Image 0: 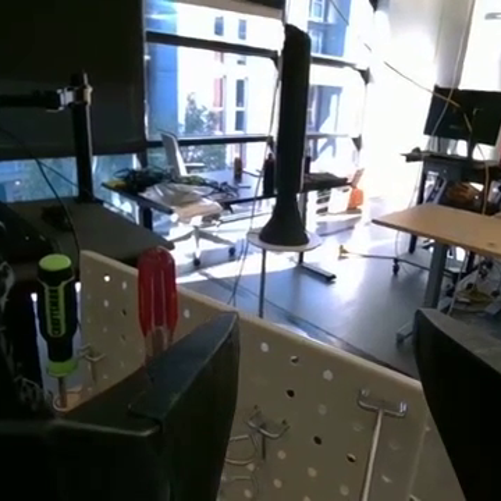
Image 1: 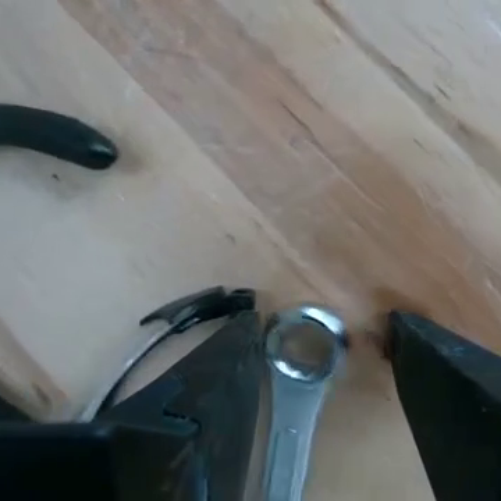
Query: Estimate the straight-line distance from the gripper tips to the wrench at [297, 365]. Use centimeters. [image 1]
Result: 1.3 cm
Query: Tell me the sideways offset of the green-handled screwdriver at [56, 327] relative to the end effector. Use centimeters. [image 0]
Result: 19.7 cm left
